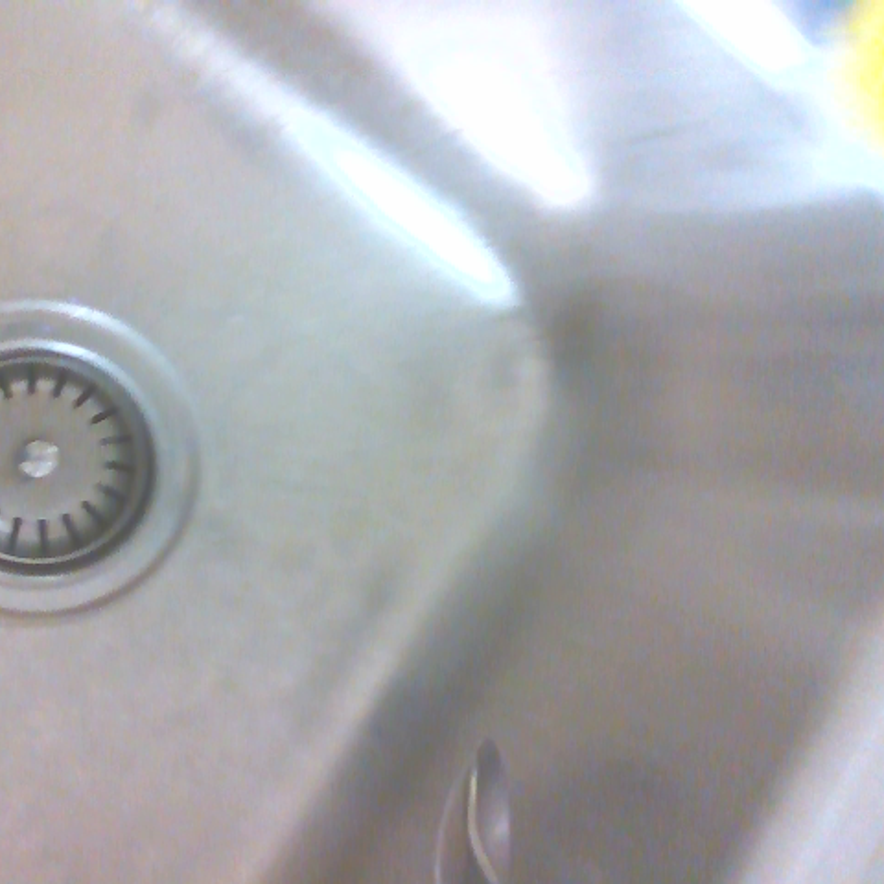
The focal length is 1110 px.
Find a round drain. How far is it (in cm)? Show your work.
Location: (54, 441)
Endpoints: (46, 568), (55, 357)
Span in pixels = sqrt((55 - 46)^2 + (568 - 357)^2) = 211 px
Physical span: about 7.8 cm
Depth = focal length * physical span / span in pixels = 1110 * 7.8 / 211 = 41.0 cm
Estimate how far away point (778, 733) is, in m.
0.308
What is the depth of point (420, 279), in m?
0.444
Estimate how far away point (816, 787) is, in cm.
29.3
